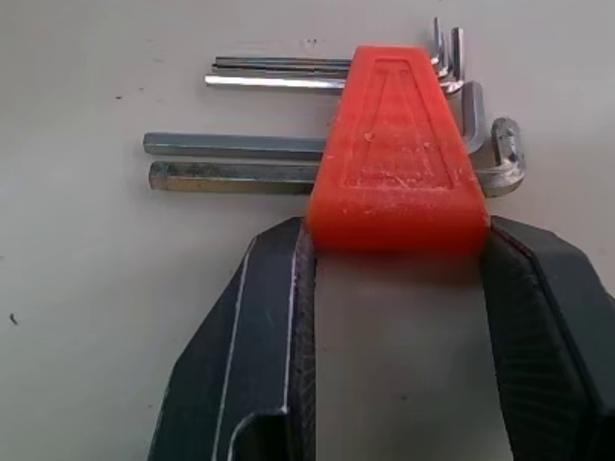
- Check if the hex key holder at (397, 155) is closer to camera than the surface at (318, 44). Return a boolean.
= true
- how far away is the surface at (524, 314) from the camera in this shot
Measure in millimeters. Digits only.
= 74
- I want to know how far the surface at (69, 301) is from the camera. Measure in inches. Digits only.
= 3.9
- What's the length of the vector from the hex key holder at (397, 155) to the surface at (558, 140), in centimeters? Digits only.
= 4.0
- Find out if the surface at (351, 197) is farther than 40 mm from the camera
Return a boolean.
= true
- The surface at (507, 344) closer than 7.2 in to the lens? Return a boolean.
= true
